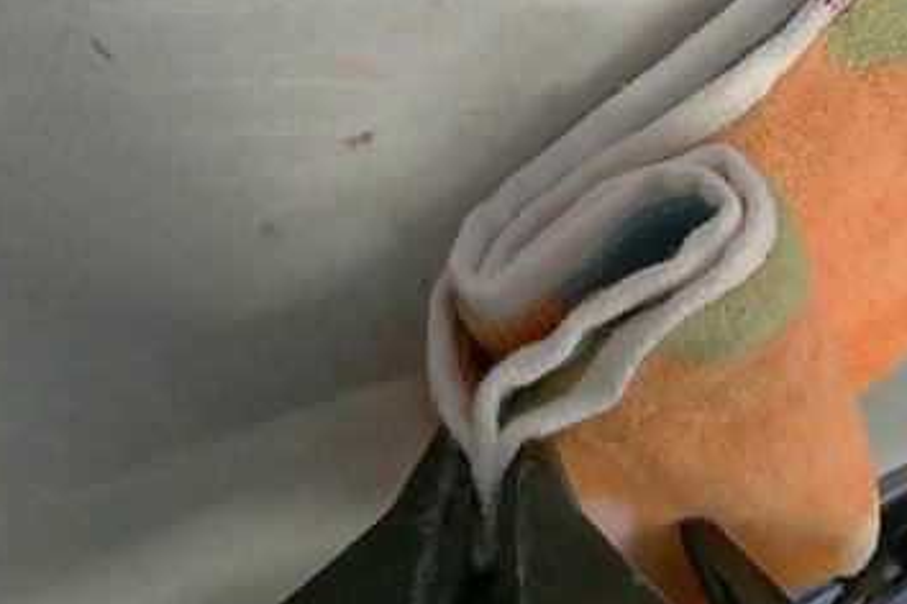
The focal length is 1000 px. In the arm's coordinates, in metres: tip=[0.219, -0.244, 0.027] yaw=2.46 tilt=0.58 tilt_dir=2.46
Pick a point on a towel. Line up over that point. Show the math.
Towel: at (680, 295)
Where the gripper would land: (441, 348)
Offset right in the image: about 0.022 m
Offset up in the image: about 0.029 m
Image right, in the arm's axes = (cos(yaw), sin(yaw)) = (cos(2.46), sin(2.46)) = (-0.777, 0.630)
Image up, in the arm's axes = (-sin(yaw), cos(yaw)) = (-0.630, -0.777)
Move = offset right * image right + offset up * image up = 0.022 * (-0.777, 0.630) + 0.029 * (-0.630, -0.777) = (-0.035, -0.009) m
Goal = tip + move = (0.219, -0.244) + (-0.035, -0.009) = (0.184, -0.253) m
Distance to move = sqrt((-0.035)^2 + (-0.009)^2) = 0.036 m
Lined up before moving (within 0.02 m)? 0.036 >= 0.02, so no
